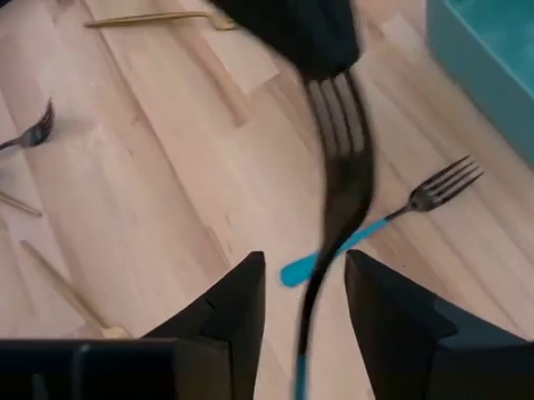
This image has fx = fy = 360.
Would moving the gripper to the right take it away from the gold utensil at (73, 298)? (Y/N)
Y

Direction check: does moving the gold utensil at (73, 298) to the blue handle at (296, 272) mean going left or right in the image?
right

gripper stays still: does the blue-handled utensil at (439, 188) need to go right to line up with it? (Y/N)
N

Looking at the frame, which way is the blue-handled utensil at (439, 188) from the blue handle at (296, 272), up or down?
up

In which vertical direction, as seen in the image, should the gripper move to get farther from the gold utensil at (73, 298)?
up

